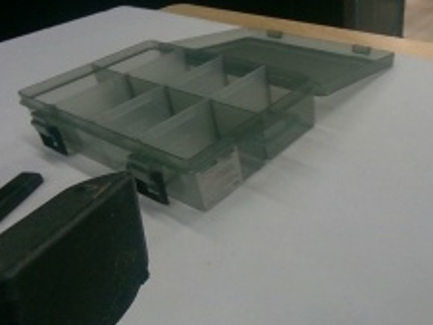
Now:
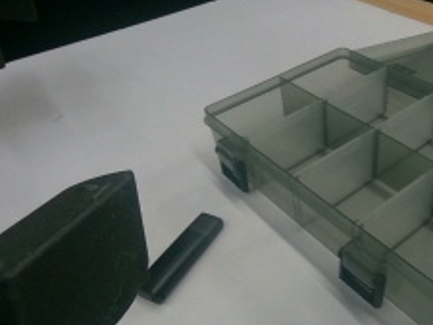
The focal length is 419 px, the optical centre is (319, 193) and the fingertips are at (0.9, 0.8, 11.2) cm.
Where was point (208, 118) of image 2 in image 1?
[25, 100]
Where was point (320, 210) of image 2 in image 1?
[111, 140]
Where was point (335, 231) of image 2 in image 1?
[123, 152]
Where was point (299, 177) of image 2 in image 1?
[94, 121]
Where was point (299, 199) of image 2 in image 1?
[96, 137]
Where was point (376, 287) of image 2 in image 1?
[154, 184]
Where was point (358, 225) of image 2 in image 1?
[136, 140]
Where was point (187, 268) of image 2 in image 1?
[7, 211]
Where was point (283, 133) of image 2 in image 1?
[90, 99]
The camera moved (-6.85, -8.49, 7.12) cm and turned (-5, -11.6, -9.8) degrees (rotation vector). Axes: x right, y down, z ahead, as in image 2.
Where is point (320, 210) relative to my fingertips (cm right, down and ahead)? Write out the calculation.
In image 1: (111, 140)
Lens distortion: small
With the camera's turn undone = (111, 140) rotated by (5, 11.6, 9.8) degrees = (219, 82)
Parallax in y = 82 - 210 = -128 px
Pixels from centre = 82 - 193 = -111 px
Depth = (focal length × move down - pixels from centre × move ahead) / parallax = (419 × (-8.49) - (-111) × 7.12) / (-128) = (-3557.31 - (-790.32)) / (-128) = -2766.99 / (-128) = 21.6 cm
Right of the camera = (x - centre x) × depth / focal length = (320 - 319) × 21.6 / 419 = 0.1 cm
Down from the camera = (y - centre y) × depth / focal length = (210 - 193) × 21.6 / 419 = 0.9 cm
Offset = (right, down, depth) - fingertips = (0.1, 0.9, 21.6) - (0.9, 0.8, 11.2) = (-0.8, 0.1, 10.4) cm
Between the fingers? no
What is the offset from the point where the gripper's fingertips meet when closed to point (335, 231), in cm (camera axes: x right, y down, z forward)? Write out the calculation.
In image 1: (123, 152)
Lens distortion: small
With the camera's turn undone = (123, 152) rotated by (5, 11.6, 9.8) degrees = (228, 95)
Parallax in y = 95 - 231 = -136 px
Pixels from centre = 95 - 193 = -98 px
Depth = (focal length × move down - pixels from centre × move ahead) / parallax = (419 × (-8.49) - (-98) × 7.12) / (-136) = (-3557.31 - (-697.76)) / (-136) = -2859.55 / (-136) = 21.0 cm
Right of the camera = (x - centre x) × depth / focal length = (335 - 319) × 21.0 / 419 = 0.8 cm
Down from the camera = (y - centre y) × depth / focal length = (231 - 193) × 21.0 / 419 = 1.9 cm
Offset = (right, down, depth) - fingertips = (0.8, 1.9, 21.0) - (0.9, 0.8, 11.2) = (-0.1, 1.1, 9.8) cm
Between the fingers? no
